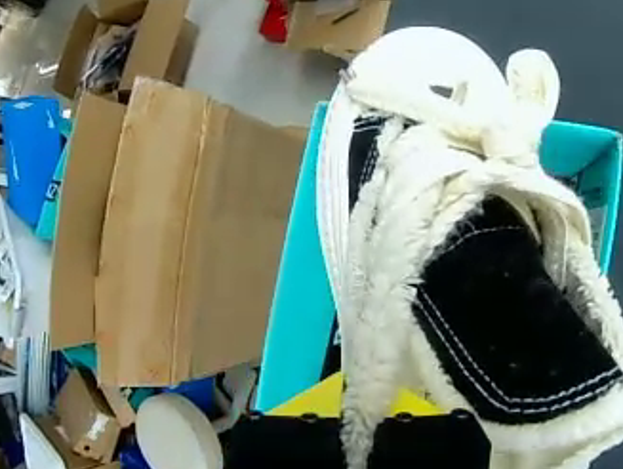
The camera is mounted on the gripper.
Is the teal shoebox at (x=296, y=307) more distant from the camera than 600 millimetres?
No
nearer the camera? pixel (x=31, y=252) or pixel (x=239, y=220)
Pixel (x=239, y=220)
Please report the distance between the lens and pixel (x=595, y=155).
Around 225 millimetres
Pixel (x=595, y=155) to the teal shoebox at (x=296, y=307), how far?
Around 253 millimetres
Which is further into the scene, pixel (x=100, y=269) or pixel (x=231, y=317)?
Pixel (x=231, y=317)
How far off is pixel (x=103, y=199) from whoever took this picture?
Around 702 millimetres
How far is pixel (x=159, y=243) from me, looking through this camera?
Around 581 millimetres
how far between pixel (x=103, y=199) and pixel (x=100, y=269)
Around 235 millimetres
